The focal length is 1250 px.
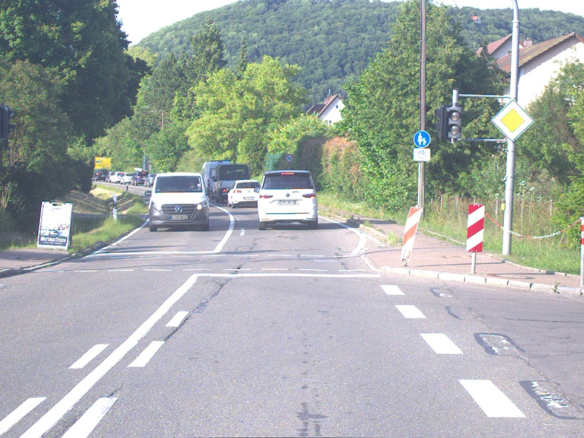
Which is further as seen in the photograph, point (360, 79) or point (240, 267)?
point (360, 79)

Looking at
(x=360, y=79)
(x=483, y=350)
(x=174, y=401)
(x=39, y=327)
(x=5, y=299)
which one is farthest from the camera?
(x=360, y=79)

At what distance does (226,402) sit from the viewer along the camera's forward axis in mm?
8808

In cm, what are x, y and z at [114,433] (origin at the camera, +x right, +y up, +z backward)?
(-109, -131, -769)

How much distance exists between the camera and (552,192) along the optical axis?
35292 mm

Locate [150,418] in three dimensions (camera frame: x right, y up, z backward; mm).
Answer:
(-924, -1301, -8180)

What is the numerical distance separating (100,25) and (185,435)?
59.1m

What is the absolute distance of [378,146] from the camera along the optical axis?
51856 millimetres

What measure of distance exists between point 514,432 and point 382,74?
131 feet

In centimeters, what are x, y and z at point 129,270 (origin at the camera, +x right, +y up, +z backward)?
(-287, -90, -2207)

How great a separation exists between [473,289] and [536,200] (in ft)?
58.5

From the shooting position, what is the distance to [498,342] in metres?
12.2

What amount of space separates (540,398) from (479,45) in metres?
37.7

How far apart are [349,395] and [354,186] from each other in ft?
186

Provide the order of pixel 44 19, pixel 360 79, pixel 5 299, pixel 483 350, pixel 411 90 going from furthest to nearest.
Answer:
pixel 44 19 > pixel 360 79 > pixel 411 90 > pixel 5 299 > pixel 483 350

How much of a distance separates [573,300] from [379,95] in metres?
32.3

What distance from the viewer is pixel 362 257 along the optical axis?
2533 centimetres

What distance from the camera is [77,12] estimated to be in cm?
6705

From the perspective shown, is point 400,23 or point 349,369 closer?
point 349,369

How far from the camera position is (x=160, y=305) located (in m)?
15.9

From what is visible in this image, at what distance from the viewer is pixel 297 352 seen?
11340 mm

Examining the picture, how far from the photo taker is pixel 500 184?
37.9 m

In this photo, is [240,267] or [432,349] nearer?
[432,349]
